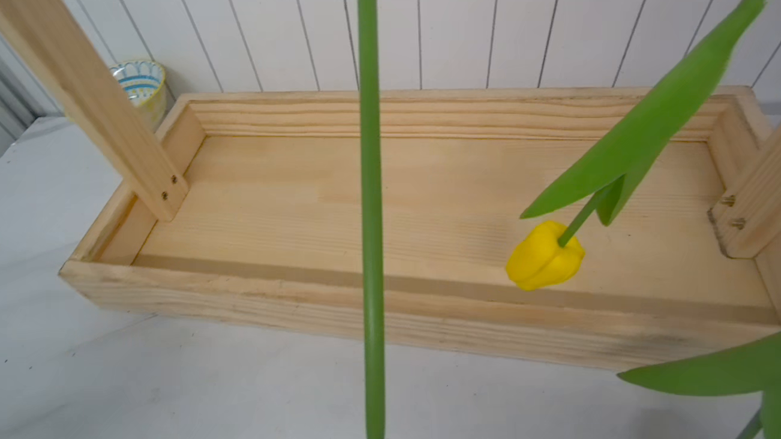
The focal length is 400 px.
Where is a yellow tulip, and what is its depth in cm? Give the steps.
Location: (541, 265)
Edges: (524, 239), (565, 280)
Apparent size = sqrt((565 - 524)^2 + (280 - 239)^2) = 58 px
Physical size ≈ 3.7 cm
Depth = focal length * physical size / apparent size = 400 * 3.7 / 58 = 25.5 cm
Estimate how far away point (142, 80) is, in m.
0.515
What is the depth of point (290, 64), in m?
0.497
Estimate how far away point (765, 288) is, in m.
0.299
